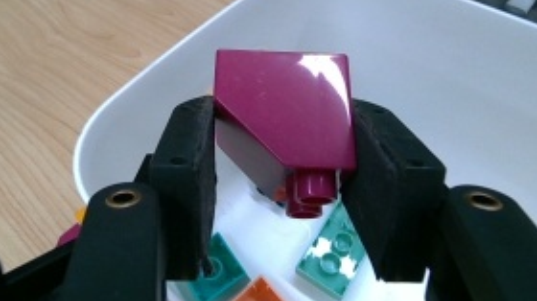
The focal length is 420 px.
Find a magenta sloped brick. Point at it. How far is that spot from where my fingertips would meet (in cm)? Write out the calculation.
Where the fingertips would meet: at (277, 142), depth ≈ 11.2 cm
Magenta sloped brick: at (284, 119), depth ≈ 9.6 cm
Forward = object depth − fingertip depth = 9.6 − 11.2 = -1.6 cm
Right of the fingertips ≈ 0.0 cm
Down from the fingertips ≈ -0.6 cm
Distance = √(forward² + right² + down²) = √((-1.6)² + 0.0² + (-0.6)²) = 1.7 cm
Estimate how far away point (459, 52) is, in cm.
21.0
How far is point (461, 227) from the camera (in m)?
0.064
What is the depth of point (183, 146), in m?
0.080
